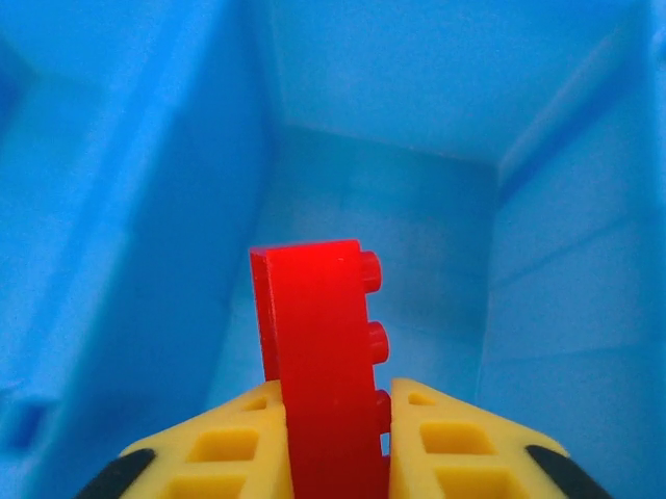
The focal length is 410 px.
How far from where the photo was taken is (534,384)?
5.79 inches

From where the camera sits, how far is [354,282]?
81 mm

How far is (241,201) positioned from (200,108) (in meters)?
0.063

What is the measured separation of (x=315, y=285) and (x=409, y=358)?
13.3 cm

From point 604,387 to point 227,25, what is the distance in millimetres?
156

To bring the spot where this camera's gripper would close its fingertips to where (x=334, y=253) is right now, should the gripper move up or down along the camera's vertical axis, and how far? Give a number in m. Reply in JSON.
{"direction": "up", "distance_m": 0.035}

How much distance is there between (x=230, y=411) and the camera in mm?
77

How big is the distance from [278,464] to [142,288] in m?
0.068

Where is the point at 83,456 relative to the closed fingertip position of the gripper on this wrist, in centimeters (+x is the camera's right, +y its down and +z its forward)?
(-6.2, 1.5, 0.4)

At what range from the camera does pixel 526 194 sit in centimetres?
19.1

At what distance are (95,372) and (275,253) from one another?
5.6cm

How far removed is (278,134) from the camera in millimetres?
221

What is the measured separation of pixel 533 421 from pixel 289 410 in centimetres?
10.7

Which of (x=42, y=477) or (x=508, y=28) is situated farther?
(x=508, y=28)

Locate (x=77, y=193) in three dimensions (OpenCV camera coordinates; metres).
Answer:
(-0.064, -0.014, 0.101)

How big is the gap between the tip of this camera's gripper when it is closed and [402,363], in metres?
0.109

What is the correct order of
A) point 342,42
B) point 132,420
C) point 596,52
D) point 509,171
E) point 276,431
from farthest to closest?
point 509,171, point 342,42, point 596,52, point 132,420, point 276,431

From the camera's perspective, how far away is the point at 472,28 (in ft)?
0.505

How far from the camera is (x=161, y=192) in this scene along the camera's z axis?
0.111 meters

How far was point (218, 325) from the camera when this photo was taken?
0.601 feet

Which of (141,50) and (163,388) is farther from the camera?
(163,388)

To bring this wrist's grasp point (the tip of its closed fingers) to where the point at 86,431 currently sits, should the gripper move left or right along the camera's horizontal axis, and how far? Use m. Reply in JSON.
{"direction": "left", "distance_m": 0.061}

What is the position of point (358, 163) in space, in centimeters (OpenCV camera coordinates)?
(1.3, -4.8, 22.8)

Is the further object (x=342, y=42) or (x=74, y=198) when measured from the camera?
(x=342, y=42)

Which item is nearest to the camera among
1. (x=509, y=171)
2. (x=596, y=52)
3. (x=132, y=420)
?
(x=132, y=420)

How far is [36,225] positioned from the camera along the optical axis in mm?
211

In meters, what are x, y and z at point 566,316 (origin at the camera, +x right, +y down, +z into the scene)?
(0.079, 0.023, 0.137)
